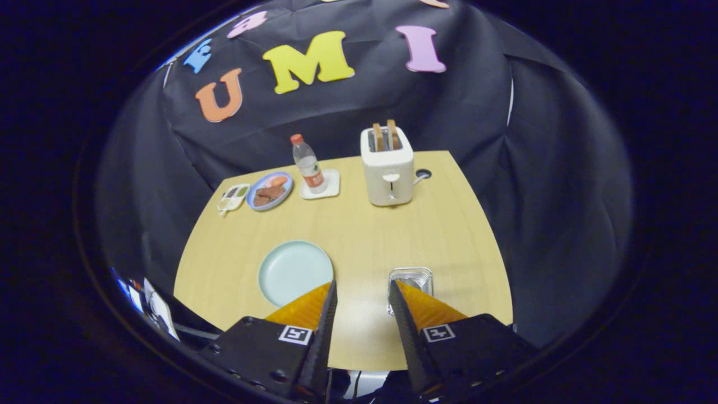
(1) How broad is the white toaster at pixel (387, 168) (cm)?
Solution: Just about 11.5 cm.
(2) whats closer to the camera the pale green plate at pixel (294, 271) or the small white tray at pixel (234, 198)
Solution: The pale green plate, by the look of it.
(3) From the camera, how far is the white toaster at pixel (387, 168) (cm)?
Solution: The camera is 39.5 cm from the white toaster at pixel (387, 168).
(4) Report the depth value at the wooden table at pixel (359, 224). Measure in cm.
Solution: Looks like 48.0 cm.
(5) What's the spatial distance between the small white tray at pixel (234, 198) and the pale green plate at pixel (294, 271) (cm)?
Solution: About 48.3 cm apart.
